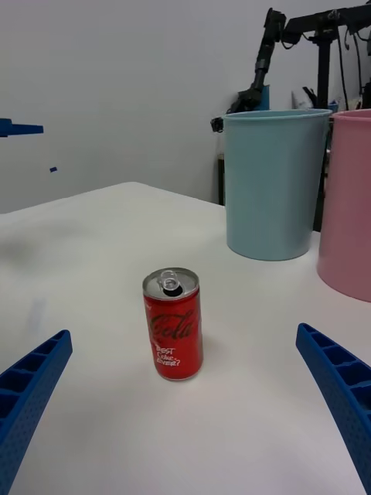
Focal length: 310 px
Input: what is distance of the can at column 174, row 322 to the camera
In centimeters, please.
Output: 26.4
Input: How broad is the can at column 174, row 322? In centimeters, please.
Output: 5.0
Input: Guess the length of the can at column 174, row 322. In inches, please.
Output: 4.3
